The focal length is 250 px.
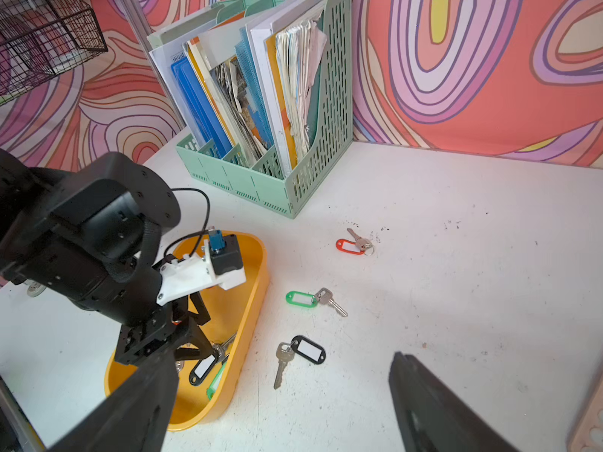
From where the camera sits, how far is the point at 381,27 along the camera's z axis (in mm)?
472

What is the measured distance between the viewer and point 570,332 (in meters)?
0.316

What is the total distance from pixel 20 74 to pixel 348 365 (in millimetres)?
786

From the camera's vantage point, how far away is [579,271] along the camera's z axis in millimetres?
358

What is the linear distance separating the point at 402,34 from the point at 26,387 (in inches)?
32.60

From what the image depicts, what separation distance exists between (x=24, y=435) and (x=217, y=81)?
558 millimetres

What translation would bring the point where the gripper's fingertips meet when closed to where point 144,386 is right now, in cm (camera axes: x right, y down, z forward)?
(-4.2, -0.5, -2.1)

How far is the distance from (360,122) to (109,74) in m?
0.664

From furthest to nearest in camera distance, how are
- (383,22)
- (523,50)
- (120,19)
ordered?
(120,19), (383,22), (523,50)

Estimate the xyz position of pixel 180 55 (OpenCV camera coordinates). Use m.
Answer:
(-0.233, -0.306, 0.474)

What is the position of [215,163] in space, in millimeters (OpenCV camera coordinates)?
(-182, -122, 518)

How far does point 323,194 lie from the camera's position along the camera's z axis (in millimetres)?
522

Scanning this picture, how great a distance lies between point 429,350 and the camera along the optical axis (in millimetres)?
324

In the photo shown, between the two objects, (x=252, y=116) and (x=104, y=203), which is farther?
(x=252, y=116)

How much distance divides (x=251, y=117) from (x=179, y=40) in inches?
7.41

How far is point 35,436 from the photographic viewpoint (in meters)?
0.324

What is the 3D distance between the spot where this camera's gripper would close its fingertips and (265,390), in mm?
273

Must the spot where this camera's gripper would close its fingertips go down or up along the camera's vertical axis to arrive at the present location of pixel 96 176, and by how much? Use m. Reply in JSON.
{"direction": "up", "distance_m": 0.084}

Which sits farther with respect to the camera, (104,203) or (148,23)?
(148,23)

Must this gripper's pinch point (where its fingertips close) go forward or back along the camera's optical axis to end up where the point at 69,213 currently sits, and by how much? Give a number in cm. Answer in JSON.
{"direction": "forward", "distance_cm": 7.9}

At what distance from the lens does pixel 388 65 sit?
50.6cm

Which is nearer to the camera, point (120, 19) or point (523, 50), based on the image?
point (523, 50)

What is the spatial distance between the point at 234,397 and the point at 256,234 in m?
0.252

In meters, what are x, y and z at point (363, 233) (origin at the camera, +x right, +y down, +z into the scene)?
(0.107, 0.012, 0.449)

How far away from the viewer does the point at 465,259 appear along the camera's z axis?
0.392 m

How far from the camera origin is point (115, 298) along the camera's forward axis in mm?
225

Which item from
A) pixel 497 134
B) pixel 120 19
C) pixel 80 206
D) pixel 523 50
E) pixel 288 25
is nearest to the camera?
pixel 80 206
